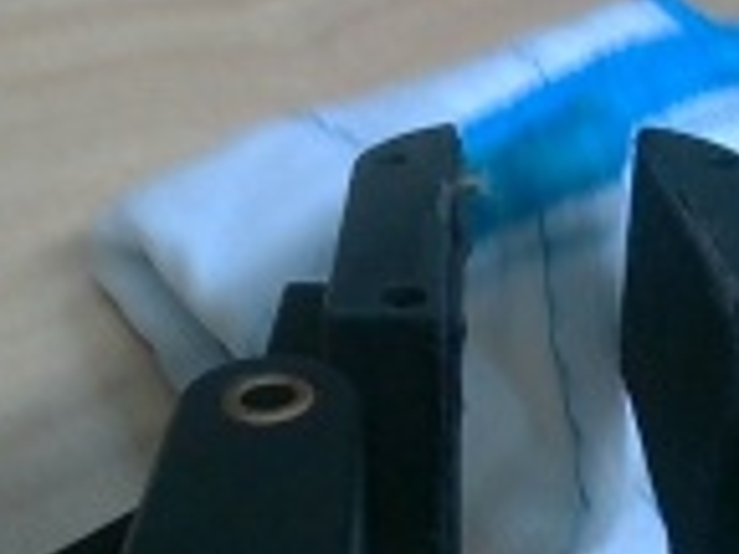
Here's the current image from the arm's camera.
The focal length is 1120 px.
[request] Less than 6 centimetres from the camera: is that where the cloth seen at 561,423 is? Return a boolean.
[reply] false
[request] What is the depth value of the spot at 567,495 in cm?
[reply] 14.1 centimetres
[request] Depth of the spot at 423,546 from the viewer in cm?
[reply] 8.2 centimetres
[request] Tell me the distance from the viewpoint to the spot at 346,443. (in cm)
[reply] 6.8 centimetres
